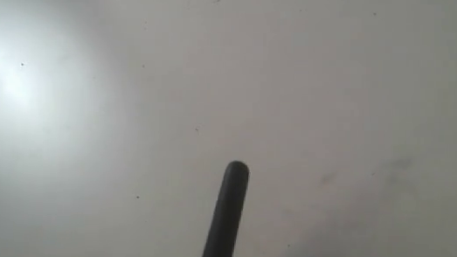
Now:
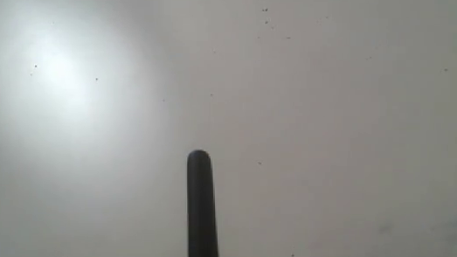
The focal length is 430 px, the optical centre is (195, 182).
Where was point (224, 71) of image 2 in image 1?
[154, 40]
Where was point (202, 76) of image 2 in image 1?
[132, 48]
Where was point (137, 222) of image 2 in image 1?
[73, 206]
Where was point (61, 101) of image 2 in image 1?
out of view
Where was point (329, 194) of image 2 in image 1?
[267, 149]
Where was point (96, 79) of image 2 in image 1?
[22, 64]
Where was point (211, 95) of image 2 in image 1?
[143, 66]
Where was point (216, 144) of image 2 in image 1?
[150, 115]
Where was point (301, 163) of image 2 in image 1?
[237, 123]
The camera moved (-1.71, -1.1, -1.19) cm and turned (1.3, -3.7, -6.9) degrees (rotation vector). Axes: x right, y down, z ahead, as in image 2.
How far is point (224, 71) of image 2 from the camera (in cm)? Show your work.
Match in image 1: (154, 40)
Lens distortion: small
Without the rotation = (154, 40) rotated by (-1.3, 3.7, 6.9) degrees = (199, 49)
Disparity in x = 199 - 224 = -25 px
Pixels from centre = 199 - 195 = 4 px
Depth = (focal length × move right - pixels from centre × move ahead) / disparity = (430 × (-1.71) - 4 × (-1.19)) / (-25) = (-735.3 - (-4.76)) / (-25) = -730.54 / (-25) = 29.2 cm
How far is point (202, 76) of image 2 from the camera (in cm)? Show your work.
Match in image 1: (132, 48)
Lens distortion: small
Without the rotation = (132, 48) rotated by (-1.3, 3.7, 6.9) degrees = (176, 55)
Disparity in x = 176 - 202 = -26 px
Pixels from centre = 176 - 195 = -19 px
Depth = (focal length × move right - pixels from centre × move ahead) / disparity = (430 × (-1.71) - (-19) × (-1.19)) / (-26) = (-735.3 - 22.61) / (-26) = -757.91 / (-26) = 29.2 cm
